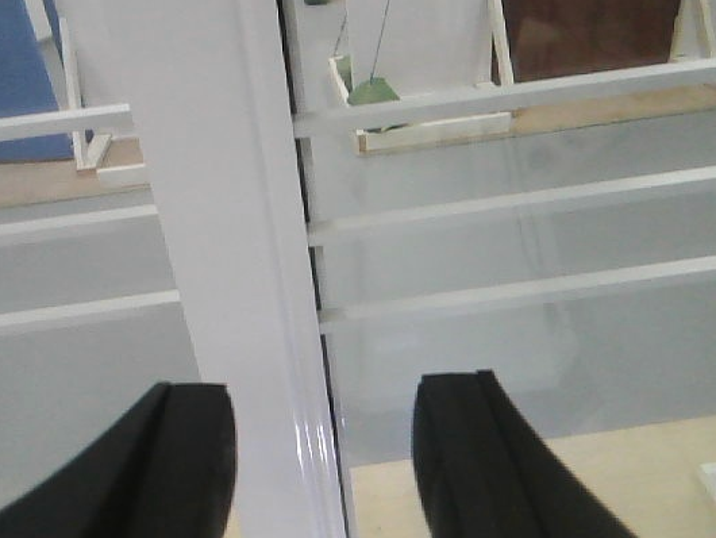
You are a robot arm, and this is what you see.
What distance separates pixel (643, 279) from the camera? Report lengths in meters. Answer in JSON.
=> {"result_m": 0.433}
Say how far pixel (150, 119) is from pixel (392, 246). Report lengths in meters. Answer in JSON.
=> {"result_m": 0.152}
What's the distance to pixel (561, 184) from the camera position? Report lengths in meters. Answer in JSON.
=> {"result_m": 0.387}
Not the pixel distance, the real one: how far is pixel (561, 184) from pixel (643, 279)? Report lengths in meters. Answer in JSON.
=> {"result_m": 0.095}
